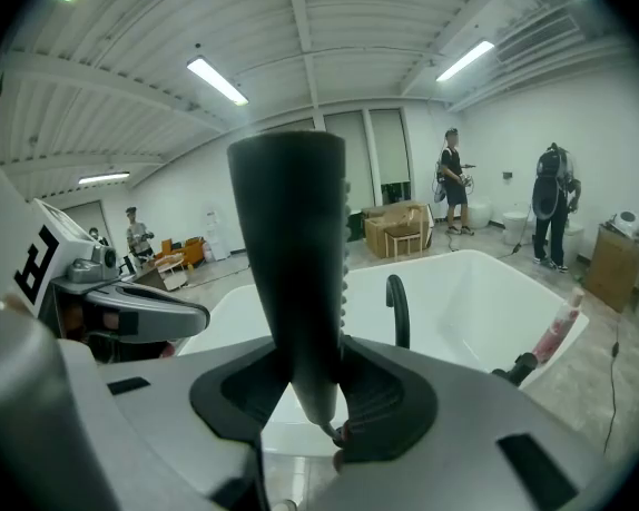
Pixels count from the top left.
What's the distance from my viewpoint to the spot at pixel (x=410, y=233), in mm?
roughly 1786 mm
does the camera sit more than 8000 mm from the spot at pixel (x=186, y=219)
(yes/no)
no
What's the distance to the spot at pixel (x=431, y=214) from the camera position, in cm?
roughly 200.5 cm
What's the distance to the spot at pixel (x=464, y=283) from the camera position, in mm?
roughly 788 mm
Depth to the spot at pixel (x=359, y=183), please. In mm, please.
roughly 3332 mm
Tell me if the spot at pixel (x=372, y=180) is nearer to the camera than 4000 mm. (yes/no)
yes
